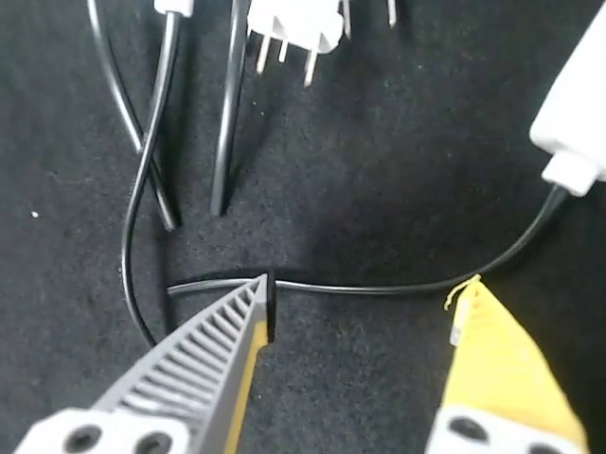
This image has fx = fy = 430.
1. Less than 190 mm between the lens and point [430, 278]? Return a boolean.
True
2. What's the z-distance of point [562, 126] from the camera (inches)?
The camera is 4.4 in from point [562, 126].
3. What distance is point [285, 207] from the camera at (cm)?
About 14.3 cm.
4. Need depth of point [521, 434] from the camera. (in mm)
Maybe 78 mm.
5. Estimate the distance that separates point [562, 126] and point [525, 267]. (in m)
That's roughly 0.042 m.
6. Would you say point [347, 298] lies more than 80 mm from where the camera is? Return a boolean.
True
